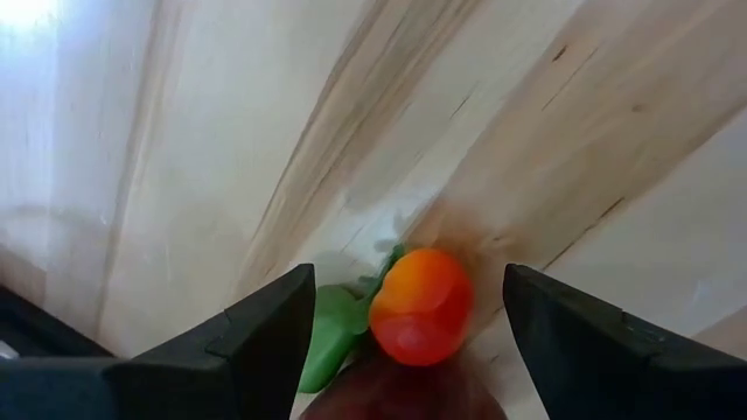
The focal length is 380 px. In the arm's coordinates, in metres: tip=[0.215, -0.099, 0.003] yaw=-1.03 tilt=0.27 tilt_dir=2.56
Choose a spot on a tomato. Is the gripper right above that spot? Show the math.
Tomato: at (424, 301)
Going straight down, the gripper lands at: (411, 279)
Gap right in the image ≈ 0.004 m
Gap up in the image ≈ 0.000 m
Image right, in the arm's axes = (cos(yaw), sin(yaw)) = (cos(-1.03), sin(-1.03)) = (0.515, -0.857)
Image up, in the arm's axes = (-sin(yaw), cos(yaw)) = (0.857, 0.515)
Move = gap right × image right + gap up × image up = 0.004 × (0.515, -0.857) + 0.000 × (0.857, 0.515) = (0.002, -0.003) m
New position = tip + move = (0.215, -0.099) + (0.002, -0.003) = (0.217, -0.102) m
Distance to move = √(0.002² + (-0.003)²) = 0.004 m
Lined up (within 0.02 m)? 0.004 < 0.02, so yes
